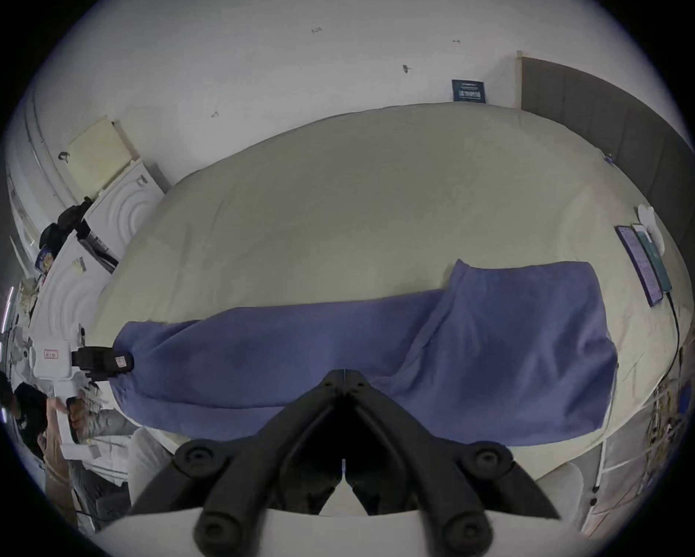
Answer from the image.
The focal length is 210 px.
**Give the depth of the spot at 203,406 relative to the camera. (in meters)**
Roughly 0.175m.

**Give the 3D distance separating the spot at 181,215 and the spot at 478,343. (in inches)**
Estimated: 31.3in.

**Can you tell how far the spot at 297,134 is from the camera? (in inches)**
Roughly 27.6in from the viewpoint.

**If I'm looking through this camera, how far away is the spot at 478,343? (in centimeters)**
Estimated at 15.7cm.

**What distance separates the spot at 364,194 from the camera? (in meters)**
Estimated at 0.308m.

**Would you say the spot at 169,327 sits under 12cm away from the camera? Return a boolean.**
false

